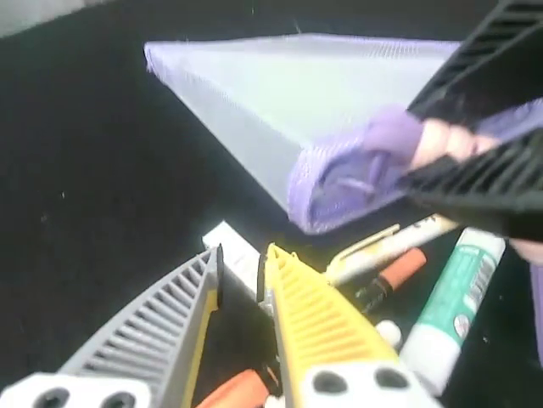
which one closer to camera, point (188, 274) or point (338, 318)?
point (338, 318)
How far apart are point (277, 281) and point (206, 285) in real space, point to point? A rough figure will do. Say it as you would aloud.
two centimetres
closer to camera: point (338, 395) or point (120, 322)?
point (338, 395)
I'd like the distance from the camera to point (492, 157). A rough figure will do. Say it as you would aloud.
eight centimetres
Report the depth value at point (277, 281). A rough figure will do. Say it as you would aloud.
twelve centimetres
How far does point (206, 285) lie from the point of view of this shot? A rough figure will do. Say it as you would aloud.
twelve centimetres
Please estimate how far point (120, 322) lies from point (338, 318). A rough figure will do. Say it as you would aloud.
five centimetres
